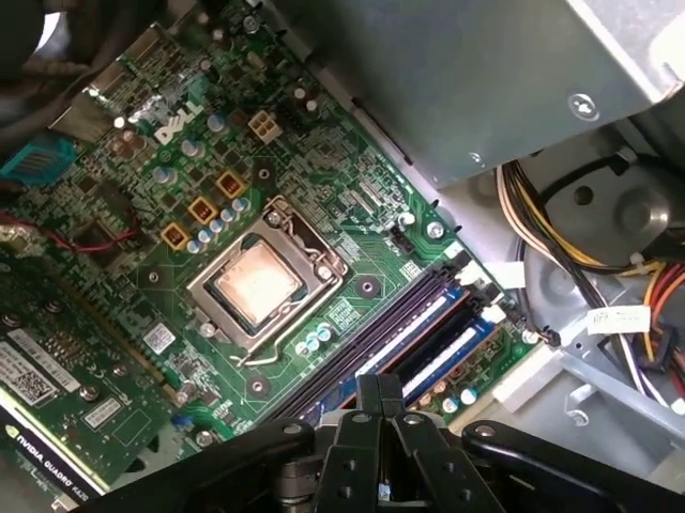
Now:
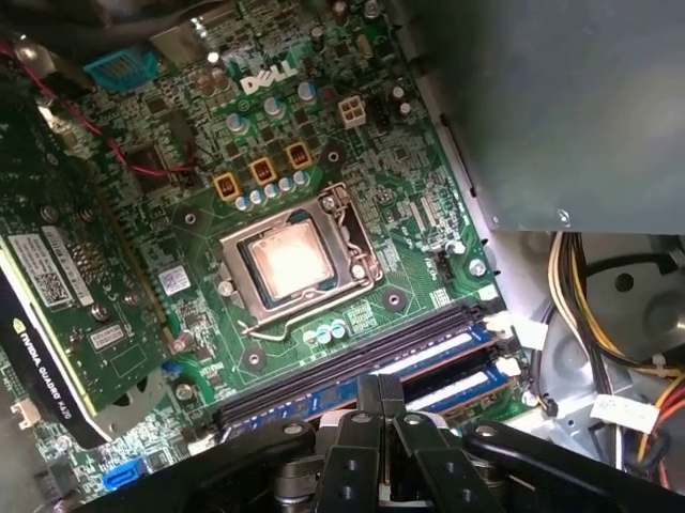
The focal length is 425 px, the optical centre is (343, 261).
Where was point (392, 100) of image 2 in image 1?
[299, 102]
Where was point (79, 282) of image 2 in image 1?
[60, 372]
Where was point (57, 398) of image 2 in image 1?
[69, 484]
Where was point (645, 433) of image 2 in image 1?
[645, 332]
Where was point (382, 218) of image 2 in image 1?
[330, 215]
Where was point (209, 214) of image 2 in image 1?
[169, 266]
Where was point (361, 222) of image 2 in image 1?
[310, 226]
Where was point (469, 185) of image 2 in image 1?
[401, 155]
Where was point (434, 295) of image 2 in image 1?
[403, 270]
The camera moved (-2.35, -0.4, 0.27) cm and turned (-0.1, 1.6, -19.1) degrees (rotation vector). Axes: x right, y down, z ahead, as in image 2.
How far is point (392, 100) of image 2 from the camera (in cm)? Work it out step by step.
In image 1: (299, 102)
Lens distortion: small
With the camera's turn undone = (299, 102) rotated by (0.1, -1.6, 19.1) degrees = (342, 93)
Shift in x = 342 - 392 = -50 px
Pixels from centre = 342 - 343 = -1 px
Depth = (focal length × move right - pixels from centre × move ahead) / shift = (425 × (-2.35) - (-1) × 0.27) / (-50) = (-998.75 - (-0.27)) / (-50) = -998.48 / (-50) = 20.0 cm
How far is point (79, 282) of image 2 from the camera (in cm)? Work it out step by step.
In image 1: (60, 372)
Lens distortion: small
With the camera's turn undone = (60, 372) rotated by (0.1, -1.6, 19.1) degrees = (22, 271)
Shift in x = 22 - 79 = -57 px
Pixels from centre = 22 - 343 = -321 px
Depth = (focal length × move right - pixels from centre × move ahead) / shift = (425 × (-2.35) - (-321) × 0.27) / (-57) = (-998.75 - (-86.67)) / (-57) = -912.08 / (-57) = 16.0 cm
